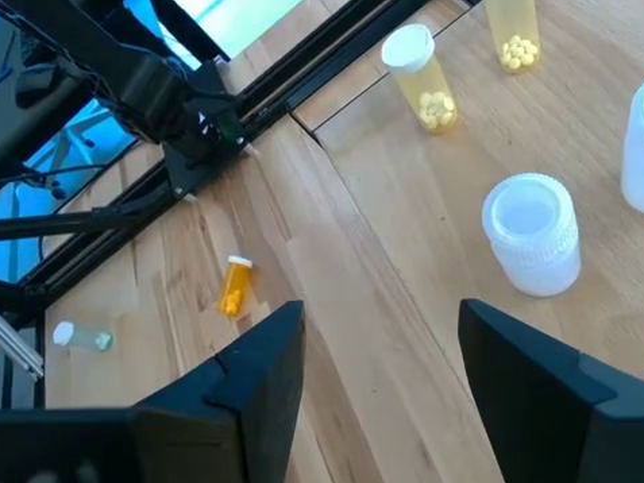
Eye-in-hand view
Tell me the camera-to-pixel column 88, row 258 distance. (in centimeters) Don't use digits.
sixty-five centimetres
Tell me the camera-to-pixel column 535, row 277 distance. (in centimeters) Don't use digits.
eighteen centimetres
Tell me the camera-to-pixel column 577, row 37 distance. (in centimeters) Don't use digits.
twenty-four centimetres
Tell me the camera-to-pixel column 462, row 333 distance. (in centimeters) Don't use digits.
ten centimetres
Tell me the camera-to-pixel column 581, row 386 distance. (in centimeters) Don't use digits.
six centimetres
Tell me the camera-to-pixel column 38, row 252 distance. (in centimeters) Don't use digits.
seventy-three centimetres
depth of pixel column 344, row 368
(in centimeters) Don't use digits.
forty centimetres
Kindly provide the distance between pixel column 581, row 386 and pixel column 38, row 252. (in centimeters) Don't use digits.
eighty-four centimetres
